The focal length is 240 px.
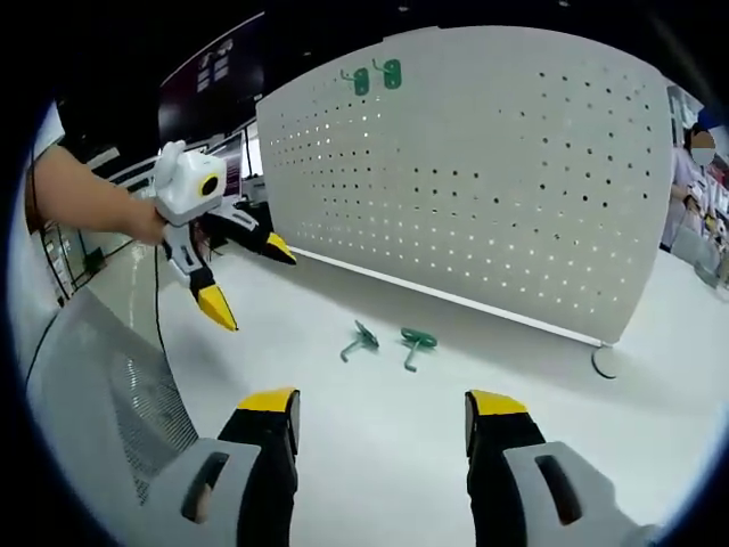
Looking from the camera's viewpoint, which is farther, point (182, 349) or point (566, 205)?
point (182, 349)

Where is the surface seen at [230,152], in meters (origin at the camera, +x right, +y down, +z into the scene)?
(-0.518, -0.451, 0.641)

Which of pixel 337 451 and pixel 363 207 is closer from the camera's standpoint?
pixel 337 451

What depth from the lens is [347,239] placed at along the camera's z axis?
16.29 inches

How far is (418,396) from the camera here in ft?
0.696

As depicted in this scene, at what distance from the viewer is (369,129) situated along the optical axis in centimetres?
28.7

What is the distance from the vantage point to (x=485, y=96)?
184 millimetres

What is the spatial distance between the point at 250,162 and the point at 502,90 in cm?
558.9

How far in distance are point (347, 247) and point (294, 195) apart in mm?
168

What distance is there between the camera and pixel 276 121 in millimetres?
382

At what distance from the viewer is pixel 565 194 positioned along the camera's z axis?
18.5cm

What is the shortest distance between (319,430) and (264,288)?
0.296 m

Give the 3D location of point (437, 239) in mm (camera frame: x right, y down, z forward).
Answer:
(80, -54, 312)

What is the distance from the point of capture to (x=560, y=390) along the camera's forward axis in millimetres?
183

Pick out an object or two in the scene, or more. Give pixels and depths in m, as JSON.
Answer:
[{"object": "pegboard", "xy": [513, 205], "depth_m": 0.230}, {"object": "white table", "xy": [376, 456], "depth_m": 0.161}]

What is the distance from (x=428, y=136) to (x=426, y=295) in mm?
225

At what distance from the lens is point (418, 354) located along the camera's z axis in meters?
0.259

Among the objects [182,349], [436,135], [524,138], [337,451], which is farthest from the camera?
[182,349]
